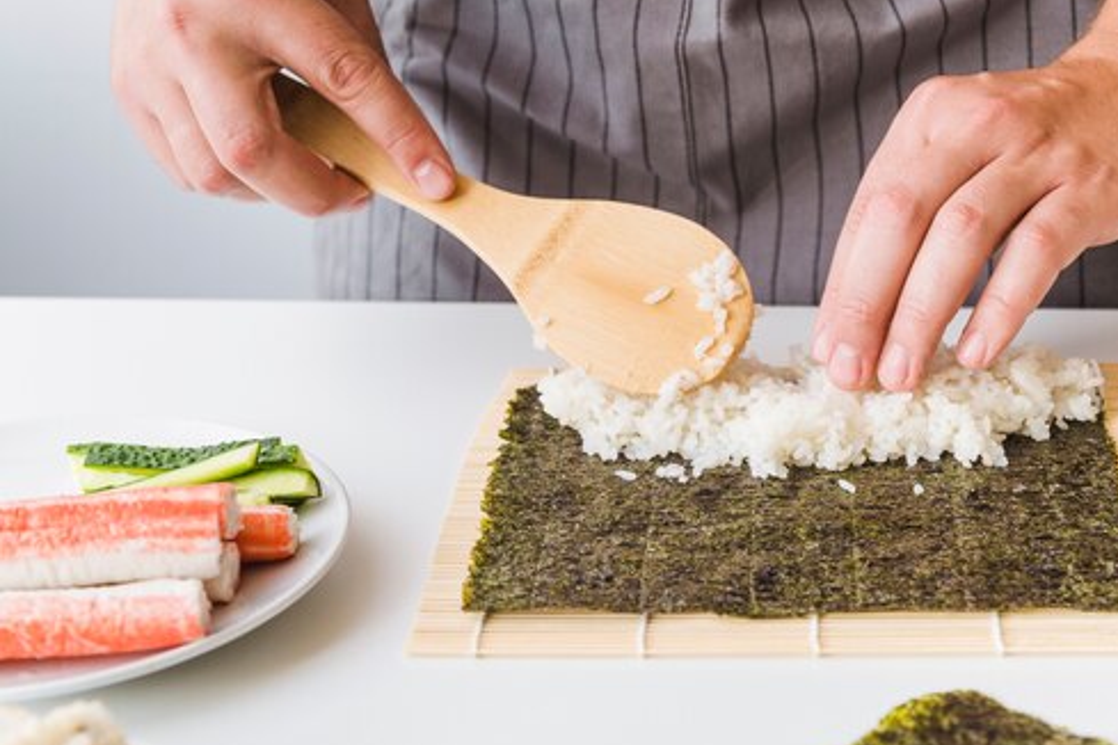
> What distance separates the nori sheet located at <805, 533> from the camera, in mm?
around 838 mm
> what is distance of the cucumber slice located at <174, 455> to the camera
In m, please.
around 0.85 m
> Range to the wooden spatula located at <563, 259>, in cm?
around 92 cm
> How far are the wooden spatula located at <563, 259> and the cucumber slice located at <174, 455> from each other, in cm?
around 14 cm
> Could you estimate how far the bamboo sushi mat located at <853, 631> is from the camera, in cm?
around 79 cm
